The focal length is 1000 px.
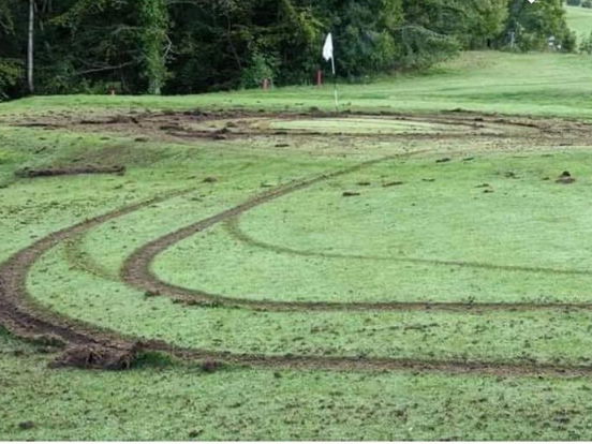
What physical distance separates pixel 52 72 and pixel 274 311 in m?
34.6

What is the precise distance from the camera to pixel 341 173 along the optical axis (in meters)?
15.6

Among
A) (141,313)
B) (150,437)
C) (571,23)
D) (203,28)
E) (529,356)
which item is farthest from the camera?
(571,23)

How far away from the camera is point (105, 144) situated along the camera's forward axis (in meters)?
18.6

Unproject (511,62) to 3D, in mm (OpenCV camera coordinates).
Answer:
(8943, -6624, 41672)

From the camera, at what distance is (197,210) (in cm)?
1339

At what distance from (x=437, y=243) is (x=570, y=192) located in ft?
10.8

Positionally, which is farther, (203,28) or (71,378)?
(203,28)

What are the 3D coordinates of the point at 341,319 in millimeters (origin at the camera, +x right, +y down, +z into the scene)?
(370, 787, 8113)

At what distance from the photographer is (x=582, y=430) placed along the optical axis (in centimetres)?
576

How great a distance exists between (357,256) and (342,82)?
29.3 m

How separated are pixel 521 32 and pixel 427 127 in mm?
38468

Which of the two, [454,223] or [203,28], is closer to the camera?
[454,223]

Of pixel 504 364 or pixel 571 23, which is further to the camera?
pixel 571 23

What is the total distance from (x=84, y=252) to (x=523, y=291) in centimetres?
502

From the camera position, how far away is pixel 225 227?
12.1 metres

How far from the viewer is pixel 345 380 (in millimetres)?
6820

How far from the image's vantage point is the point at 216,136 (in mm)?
19144

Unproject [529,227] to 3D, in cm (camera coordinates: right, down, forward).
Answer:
(256, 6, 1100)

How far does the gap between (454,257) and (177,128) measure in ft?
38.0

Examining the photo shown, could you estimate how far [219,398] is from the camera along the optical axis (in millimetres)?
6609

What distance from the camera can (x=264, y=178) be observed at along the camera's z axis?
51.1 ft

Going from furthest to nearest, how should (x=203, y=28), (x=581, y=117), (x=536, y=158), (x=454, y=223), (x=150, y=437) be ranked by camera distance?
(x=203, y=28) → (x=581, y=117) → (x=536, y=158) → (x=454, y=223) → (x=150, y=437)
